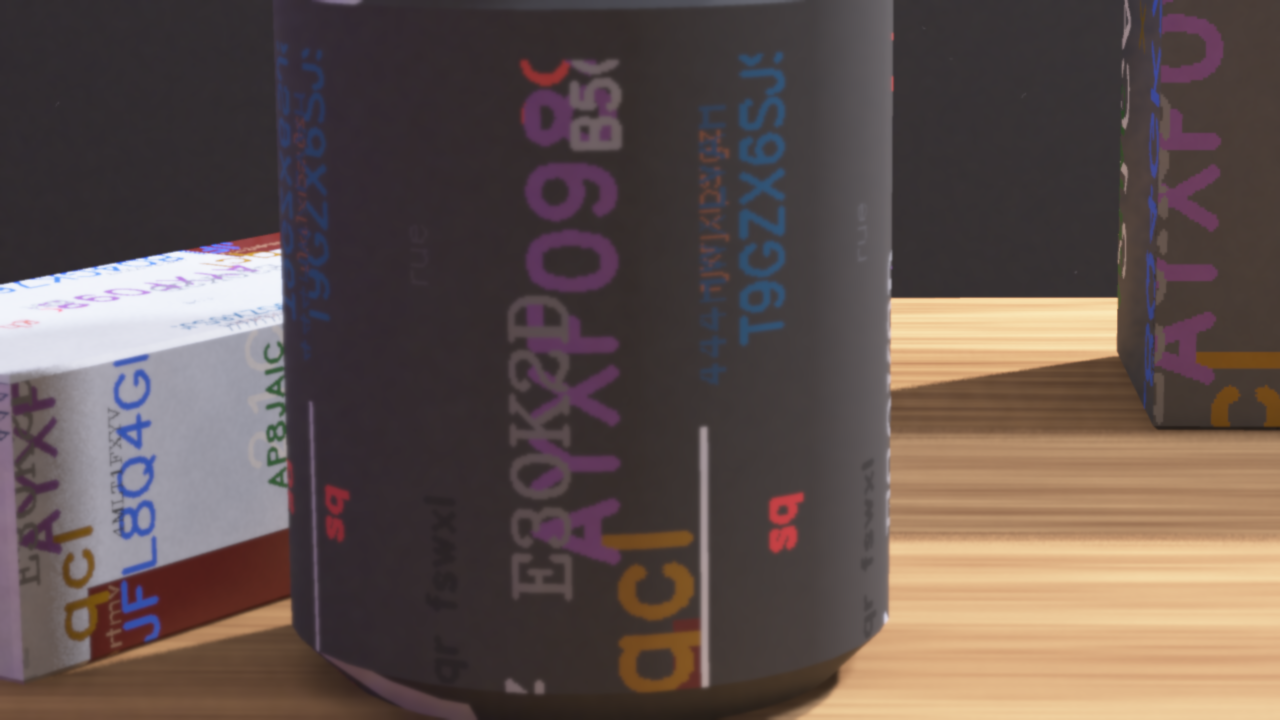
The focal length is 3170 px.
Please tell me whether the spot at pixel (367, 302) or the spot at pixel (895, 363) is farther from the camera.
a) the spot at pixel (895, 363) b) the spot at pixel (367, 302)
a
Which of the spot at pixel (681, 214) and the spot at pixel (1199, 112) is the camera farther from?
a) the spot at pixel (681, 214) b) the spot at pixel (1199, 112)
b
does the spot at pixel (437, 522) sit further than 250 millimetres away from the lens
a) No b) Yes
b
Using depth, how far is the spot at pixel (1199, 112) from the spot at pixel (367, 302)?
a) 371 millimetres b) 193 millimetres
b
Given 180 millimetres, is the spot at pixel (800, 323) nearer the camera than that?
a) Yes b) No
b
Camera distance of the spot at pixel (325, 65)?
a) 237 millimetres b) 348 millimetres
b
